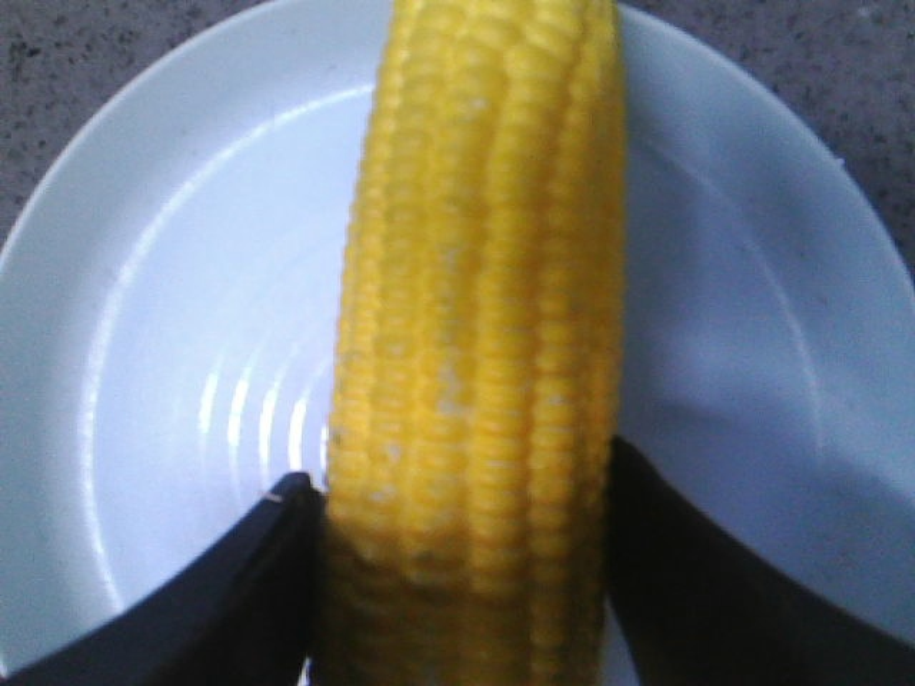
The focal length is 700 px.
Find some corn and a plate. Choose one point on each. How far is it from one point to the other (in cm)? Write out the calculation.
Corn: at (481, 332), depth: about 9.8 cm
Plate: at (169, 267), depth: about 15.6 cm
Gap in the image plane: about 6.8 cm
Depth gap = 15.6 - 9.8 = 5.8 cm
Distance = sqrt(gap in the image plane^2 + depth gap^2) = sqrt(6.8^2 + 5.8^2) = 8.9 cm
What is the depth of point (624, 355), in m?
0.144
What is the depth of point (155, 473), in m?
0.155
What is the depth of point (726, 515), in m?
0.140
